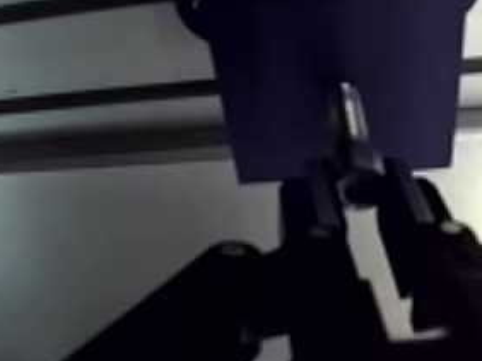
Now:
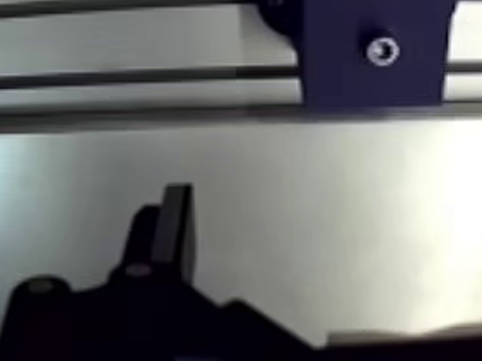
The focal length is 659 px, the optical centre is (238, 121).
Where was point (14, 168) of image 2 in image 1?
out of view
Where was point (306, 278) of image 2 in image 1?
hidden
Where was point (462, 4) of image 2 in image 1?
out of view
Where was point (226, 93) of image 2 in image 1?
[162, 116]
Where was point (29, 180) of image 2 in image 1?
out of view
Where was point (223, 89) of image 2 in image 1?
[157, 112]
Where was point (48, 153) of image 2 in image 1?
out of view
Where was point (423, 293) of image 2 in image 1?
hidden
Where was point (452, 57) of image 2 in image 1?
[475, 53]
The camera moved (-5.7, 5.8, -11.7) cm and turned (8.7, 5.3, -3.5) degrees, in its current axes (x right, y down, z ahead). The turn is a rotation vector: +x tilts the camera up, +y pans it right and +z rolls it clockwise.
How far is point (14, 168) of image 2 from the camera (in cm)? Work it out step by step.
In image 1: out of view, so can't triangulate
Depth: about 43.4 cm
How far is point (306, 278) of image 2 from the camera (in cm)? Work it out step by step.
In image 1: hidden, so can't triangulate
Depth: about 49.1 cm
